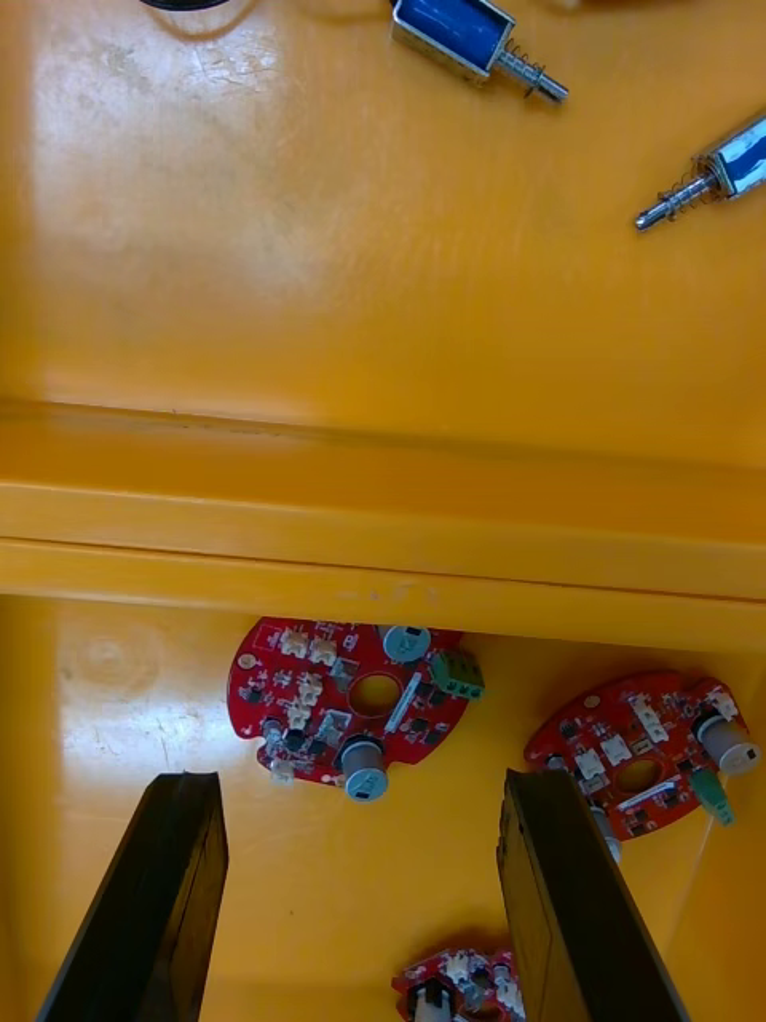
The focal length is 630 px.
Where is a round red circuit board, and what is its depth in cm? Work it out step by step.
Position in the image: (291, 679)
Edge pixels: (229, 694), (461, 713)
Apparent size = sqrt((461 - 229)^2 + (713 - 694)^2) = 233 px
Physical size ≈ 8.8 cm
Depth = focal length * physical size / apparent size = 630 * 8.8 / 233 = 23.8 cm
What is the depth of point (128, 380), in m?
0.20
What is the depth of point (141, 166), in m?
0.19
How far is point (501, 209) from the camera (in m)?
0.19
